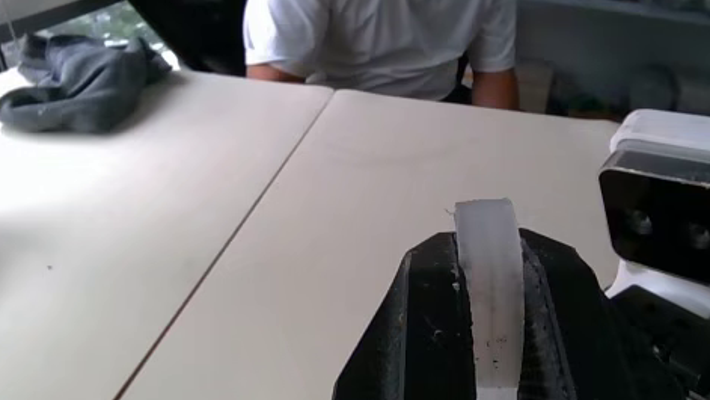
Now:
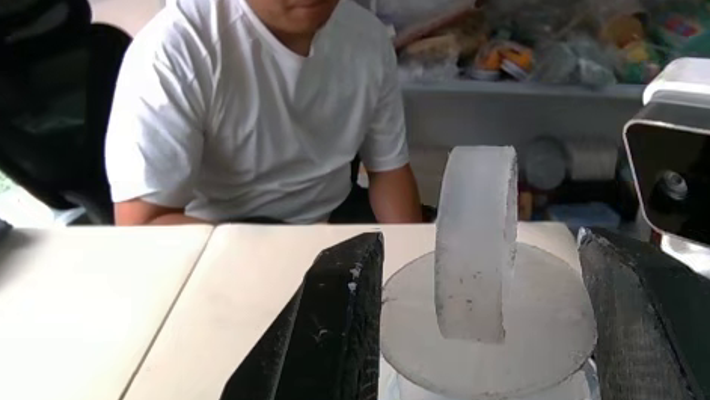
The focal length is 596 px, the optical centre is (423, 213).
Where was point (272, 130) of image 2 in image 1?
[390, 16]
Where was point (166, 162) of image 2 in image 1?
[295, 33]
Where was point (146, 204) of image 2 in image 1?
[274, 70]
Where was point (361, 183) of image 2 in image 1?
[465, 83]
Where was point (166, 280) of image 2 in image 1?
[293, 124]
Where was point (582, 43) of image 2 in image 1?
out of view
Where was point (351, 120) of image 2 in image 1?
[465, 17]
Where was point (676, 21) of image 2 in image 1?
out of view
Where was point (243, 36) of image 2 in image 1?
out of view
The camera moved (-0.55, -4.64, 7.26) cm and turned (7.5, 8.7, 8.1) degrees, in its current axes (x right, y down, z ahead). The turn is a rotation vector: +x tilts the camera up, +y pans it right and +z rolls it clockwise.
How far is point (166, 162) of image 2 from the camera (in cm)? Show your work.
Same point in image 1: (295, 33)
Lens distortion: small
Corrected for the turn = (295, 33) rotated by (-7.5, -8.7, -8.1) degrees = (182, 135)
Parallax in y = 135 − 162 = -27 px
Pixels from centre = 135 − 213 = -78 px
Depth = (focal length × move down − pixels from centre × move ahead) / parallax = (596 × (-4.64) − (-78) × 7.26) / (-27) = (-2765.44 − (-566.28)) / (-27) = -2199.16 / (-27) = 81.5 cm
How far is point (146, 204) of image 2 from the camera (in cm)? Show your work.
Same point in image 1: (274, 70)
Lens distortion: small
Corrected for the turn = (274, 70) rotated by (-7.5, -8.7, -8.1) degrees = (164, 174)
Parallax in y = 174 − 204 = -30 px
Pixels from centre = 174 − 213 = -39 px
Depth = (focal length × move down − pixels from centre × move ahead) / parallax = (596 × (-4.64) − (-39) × 7.26) / (-30) = (-2765.44 − (-283.14)) / (-30) = -2482.3 / (-30) = 82.7 cm
